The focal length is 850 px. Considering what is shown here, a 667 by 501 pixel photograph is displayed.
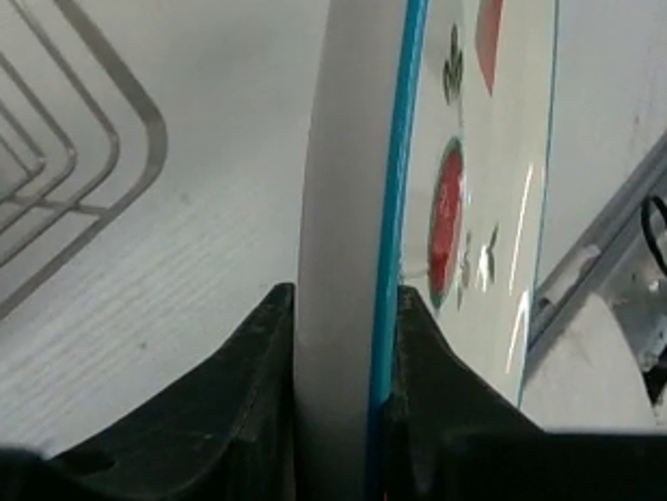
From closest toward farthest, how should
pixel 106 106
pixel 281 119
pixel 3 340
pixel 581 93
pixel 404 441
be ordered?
pixel 404 441 → pixel 3 340 → pixel 106 106 → pixel 281 119 → pixel 581 93

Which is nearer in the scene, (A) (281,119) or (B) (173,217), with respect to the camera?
(B) (173,217)

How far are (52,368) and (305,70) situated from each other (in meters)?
0.21

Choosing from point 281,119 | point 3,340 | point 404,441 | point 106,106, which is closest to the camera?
point 404,441

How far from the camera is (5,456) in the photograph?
0.128ft

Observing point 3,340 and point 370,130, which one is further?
point 3,340

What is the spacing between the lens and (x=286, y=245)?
47.4cm

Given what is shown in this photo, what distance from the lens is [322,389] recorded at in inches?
4.03

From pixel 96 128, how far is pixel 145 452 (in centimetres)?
35.4

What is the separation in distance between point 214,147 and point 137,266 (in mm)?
76

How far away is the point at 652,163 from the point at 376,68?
0.67 metres

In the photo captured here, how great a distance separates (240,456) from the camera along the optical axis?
7.8cm

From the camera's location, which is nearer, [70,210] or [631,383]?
[70,210]

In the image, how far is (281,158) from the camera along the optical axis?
18.68 inches

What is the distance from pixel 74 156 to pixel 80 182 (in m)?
0.01

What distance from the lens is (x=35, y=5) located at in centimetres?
39.4

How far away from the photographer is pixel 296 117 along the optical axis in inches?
18.97

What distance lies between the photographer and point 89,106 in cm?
40.8

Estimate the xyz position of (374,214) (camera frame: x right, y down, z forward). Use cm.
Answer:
(0.5, -0.4, 10.0)

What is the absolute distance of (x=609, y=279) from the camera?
0.65 m

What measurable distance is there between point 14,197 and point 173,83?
101mm

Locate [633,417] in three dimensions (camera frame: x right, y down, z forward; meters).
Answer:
(0.239, 0.133, 0.665)

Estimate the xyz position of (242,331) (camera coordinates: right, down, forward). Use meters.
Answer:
(-0.013, 0.011, 0.122)
